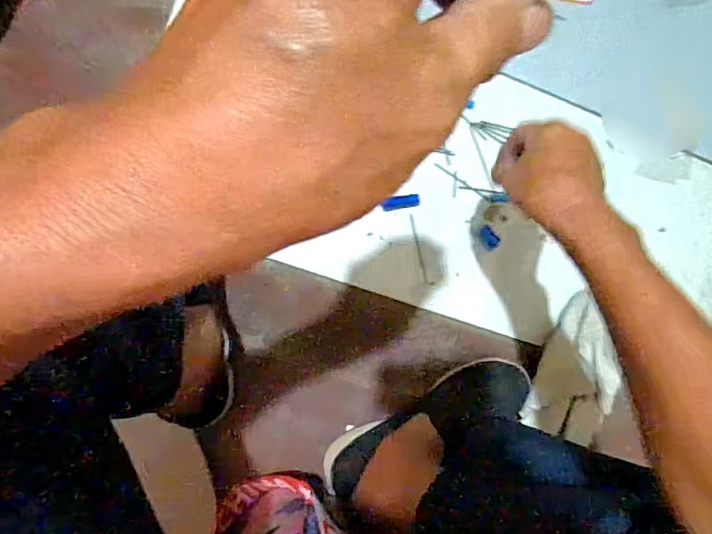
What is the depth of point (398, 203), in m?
0.598
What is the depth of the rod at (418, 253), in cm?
61.9
